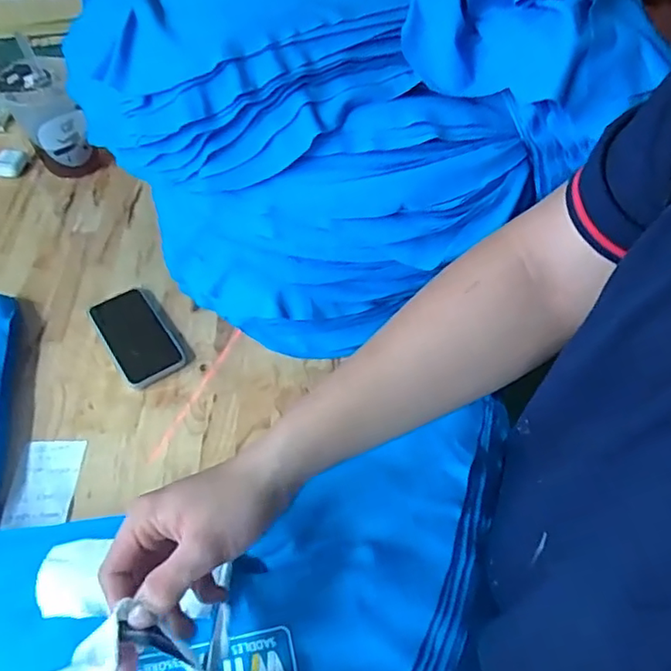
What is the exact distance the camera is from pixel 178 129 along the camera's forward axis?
1.852 feet

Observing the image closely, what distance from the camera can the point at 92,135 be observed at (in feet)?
2.092

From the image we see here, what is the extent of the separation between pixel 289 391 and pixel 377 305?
0.468 ft

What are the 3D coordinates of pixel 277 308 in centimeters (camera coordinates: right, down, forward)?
(-6.4, -3.1, 65.0)

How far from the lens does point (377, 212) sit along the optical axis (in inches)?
23.15

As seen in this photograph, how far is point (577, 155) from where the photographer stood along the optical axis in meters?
0.541

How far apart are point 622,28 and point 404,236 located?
10.32 inches

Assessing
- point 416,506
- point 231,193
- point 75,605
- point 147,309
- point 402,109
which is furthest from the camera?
point 147,309

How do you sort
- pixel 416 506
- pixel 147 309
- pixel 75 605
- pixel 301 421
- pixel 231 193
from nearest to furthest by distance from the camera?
pixel 301 421, pixel 75 605, pixel 416 506, pixel 231 193, pixel 147 309

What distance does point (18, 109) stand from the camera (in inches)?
30.59

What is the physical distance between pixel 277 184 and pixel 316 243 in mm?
73

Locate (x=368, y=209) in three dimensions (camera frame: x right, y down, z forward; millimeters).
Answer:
(33, -127, 589)

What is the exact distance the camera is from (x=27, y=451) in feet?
2.094

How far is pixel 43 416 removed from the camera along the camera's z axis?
661 mm

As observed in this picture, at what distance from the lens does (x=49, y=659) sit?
42.7 cm

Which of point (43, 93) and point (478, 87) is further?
point (43, 93)

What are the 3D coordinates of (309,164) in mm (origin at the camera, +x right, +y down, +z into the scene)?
(-26, -173, 588)

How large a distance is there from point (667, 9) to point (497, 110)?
1142 mm

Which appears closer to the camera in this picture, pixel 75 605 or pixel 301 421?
pixel 301 421

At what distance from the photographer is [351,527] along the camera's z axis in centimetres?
50.2

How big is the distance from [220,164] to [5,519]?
0.419 meters

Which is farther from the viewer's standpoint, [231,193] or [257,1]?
[231,193]

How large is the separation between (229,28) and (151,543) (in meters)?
0.441
